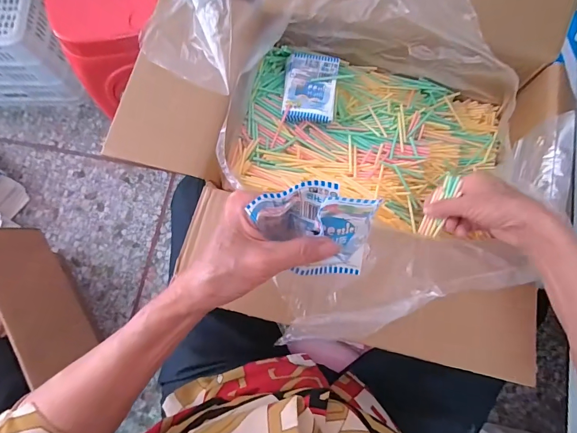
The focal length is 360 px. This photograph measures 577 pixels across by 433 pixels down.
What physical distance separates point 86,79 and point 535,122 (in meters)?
0.829

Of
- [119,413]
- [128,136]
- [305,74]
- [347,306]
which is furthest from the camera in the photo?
[305,74]

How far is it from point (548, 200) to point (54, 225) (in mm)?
1246

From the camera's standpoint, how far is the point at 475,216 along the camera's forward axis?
373 mm

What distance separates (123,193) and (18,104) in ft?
1.631

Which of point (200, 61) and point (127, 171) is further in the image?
point (127, 171)

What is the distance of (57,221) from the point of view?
111.4cm

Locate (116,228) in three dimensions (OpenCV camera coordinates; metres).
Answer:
(-0.533, 0.036, 1.102)

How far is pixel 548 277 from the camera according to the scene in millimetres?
332

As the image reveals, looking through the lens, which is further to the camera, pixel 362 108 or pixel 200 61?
pixel 362 108

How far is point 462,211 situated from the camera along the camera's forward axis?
1.263ft

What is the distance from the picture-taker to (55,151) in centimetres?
115.4

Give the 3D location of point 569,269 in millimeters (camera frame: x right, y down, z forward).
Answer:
(247, 47, 313)

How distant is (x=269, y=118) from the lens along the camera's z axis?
0.492 meters

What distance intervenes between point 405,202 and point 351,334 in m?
0.207

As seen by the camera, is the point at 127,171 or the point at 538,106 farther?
the point at 127,171

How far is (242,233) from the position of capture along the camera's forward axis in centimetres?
25.9

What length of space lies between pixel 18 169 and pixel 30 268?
0.514 metres

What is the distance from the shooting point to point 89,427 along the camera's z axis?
271mm

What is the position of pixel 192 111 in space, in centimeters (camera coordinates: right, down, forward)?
(-11.6, -12.7, 42.7)

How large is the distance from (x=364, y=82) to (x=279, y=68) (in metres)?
0.132

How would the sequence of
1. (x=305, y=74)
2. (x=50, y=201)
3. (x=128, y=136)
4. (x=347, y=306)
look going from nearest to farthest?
(x=347, y=306) < (x=128, y=136) < (x=305, y=74) < (x=50, y=201)

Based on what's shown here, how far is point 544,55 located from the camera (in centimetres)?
45.5
